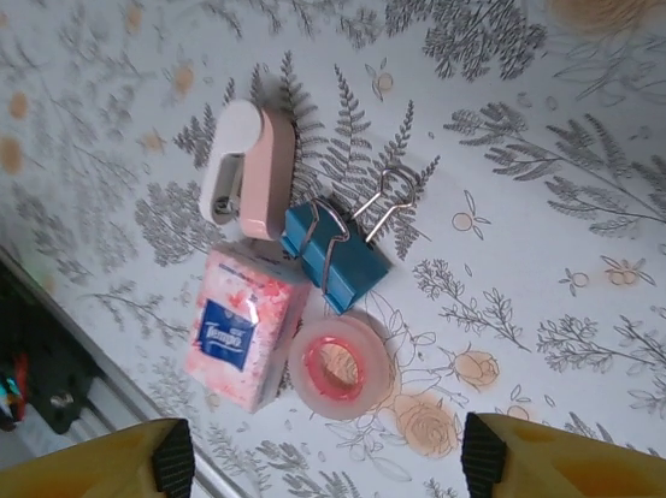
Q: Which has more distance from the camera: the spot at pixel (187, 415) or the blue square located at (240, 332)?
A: spot at pixel (187, 415)
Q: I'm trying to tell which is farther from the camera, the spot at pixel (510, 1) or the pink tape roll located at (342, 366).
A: pink tape roll located at (342, 366)
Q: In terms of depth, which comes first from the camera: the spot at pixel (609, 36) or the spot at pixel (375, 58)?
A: spot at pixel (609, 36)
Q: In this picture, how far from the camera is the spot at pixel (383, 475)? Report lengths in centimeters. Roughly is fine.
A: 23
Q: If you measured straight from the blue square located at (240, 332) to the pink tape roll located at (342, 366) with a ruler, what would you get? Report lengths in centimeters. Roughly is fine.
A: 5
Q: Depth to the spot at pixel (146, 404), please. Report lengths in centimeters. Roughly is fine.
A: 31
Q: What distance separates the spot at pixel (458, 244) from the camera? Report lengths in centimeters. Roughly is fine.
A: 21
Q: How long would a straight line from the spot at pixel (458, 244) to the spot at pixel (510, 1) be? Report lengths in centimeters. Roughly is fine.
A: 10
